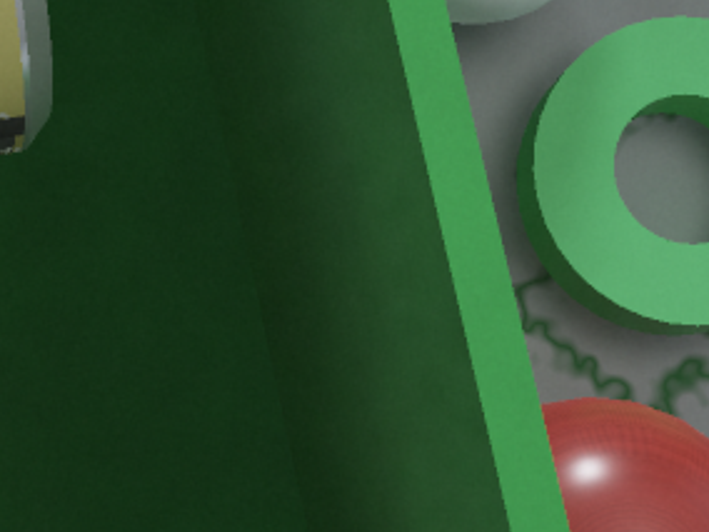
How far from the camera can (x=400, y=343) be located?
1.119ft

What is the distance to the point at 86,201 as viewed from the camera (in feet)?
1.668

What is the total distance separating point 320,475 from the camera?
46.3 centimetres

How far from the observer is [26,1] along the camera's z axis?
0.332m

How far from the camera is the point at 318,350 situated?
0.430 metres

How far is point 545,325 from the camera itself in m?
0.520

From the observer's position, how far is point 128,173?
1.675 ft

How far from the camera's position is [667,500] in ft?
1.480

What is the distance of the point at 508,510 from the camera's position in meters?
0.291
